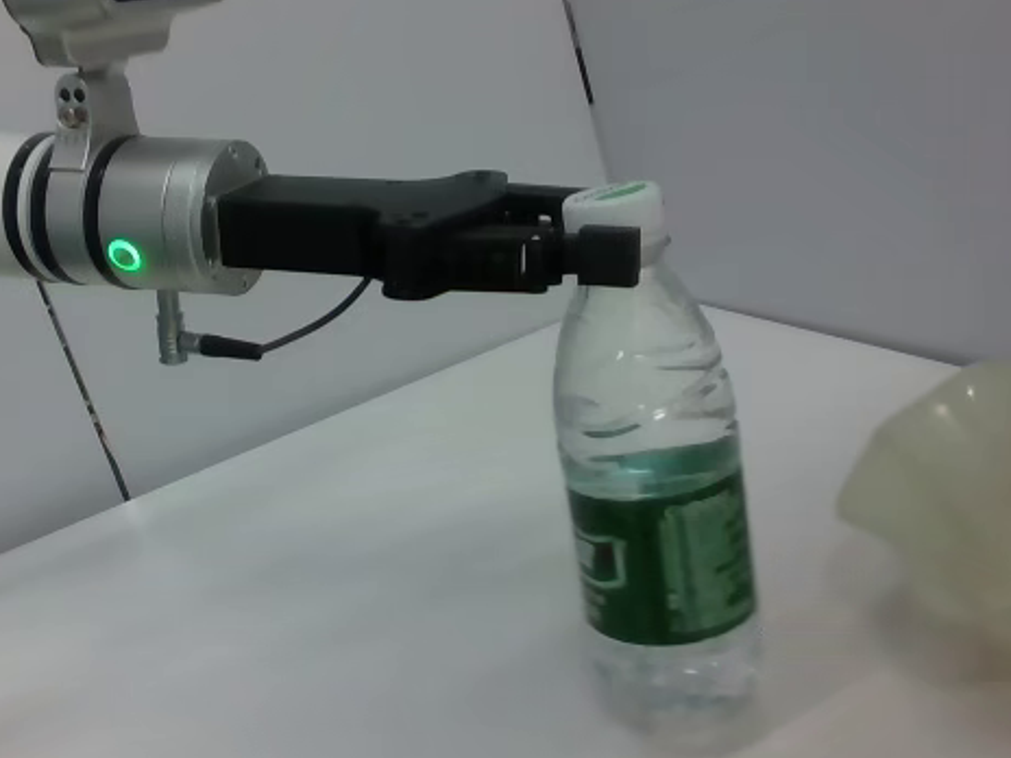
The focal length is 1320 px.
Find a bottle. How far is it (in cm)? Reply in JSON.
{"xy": [641, 388], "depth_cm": 42.6}
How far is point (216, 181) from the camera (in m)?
0.452
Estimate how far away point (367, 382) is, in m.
0.956
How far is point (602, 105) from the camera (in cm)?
94.4
